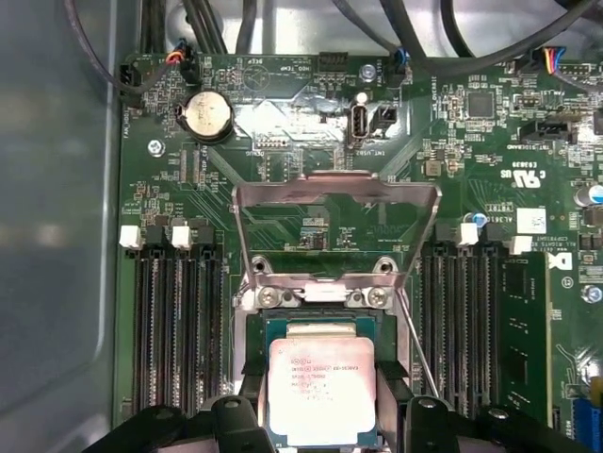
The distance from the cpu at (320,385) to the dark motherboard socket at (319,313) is 0.028 metres.
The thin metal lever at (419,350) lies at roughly 0.163 metres from the camera.
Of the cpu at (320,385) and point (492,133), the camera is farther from point (492,133).
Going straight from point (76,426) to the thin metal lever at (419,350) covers 0.141 metres.
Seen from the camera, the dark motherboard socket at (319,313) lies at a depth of 0.157 metres.
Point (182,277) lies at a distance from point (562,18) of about 0.197 metres.
